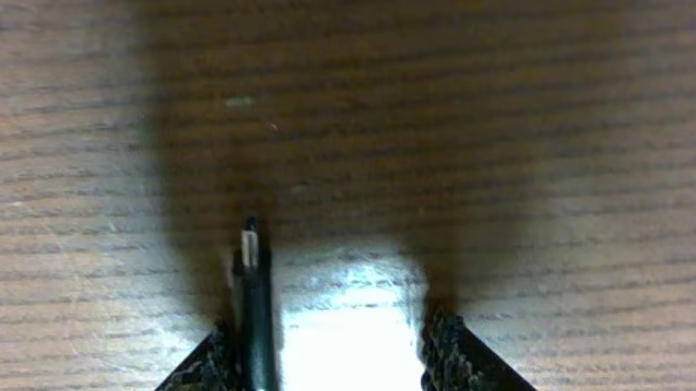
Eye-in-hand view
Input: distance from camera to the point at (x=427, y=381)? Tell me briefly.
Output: The point at (x=427, y=381) sits about 7.8 cm away.
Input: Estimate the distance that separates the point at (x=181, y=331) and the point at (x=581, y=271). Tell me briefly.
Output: 7.4 cm
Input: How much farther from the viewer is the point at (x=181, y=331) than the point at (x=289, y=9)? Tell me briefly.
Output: Looks like 2.2 cm.
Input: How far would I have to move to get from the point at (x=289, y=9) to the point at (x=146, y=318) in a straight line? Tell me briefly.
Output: Approximately 6.2 cm.
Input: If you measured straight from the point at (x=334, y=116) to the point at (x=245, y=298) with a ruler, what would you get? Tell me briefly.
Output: That's roughly 3.7 cm.
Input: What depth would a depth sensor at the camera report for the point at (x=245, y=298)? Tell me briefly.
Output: Maybe 8.8 cm.
